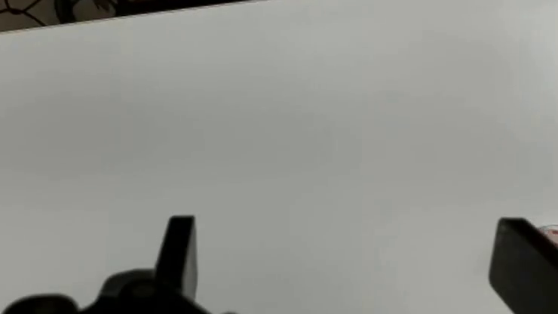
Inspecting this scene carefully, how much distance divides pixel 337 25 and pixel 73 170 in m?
0.309

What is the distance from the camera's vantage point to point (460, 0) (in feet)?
1.914

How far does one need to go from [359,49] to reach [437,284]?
260 millimetres

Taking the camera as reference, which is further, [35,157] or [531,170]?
[531,170]

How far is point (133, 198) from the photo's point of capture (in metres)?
0.563

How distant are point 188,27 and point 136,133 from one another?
0.120 m

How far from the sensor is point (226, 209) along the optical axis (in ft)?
1.875

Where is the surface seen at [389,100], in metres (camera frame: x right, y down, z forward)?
(0.113, -0.059, 0.582)

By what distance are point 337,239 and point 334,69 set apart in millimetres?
176

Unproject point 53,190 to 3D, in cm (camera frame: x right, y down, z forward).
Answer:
(-23.2, 3.5, 55.5)

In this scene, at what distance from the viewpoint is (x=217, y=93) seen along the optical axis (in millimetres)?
566

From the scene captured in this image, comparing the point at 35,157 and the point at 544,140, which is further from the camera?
the point at 544,140

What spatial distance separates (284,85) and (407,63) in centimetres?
12.9

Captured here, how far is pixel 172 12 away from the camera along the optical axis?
559 millimetres

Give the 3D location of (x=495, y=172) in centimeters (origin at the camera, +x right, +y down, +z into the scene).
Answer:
(22.6, 1.7, 59.4)

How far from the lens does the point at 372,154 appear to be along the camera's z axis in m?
0.583

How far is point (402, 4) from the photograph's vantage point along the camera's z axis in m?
0.578

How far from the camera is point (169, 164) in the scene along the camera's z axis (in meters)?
0.564

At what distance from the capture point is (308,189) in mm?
578

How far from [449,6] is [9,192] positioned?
1.607 ft
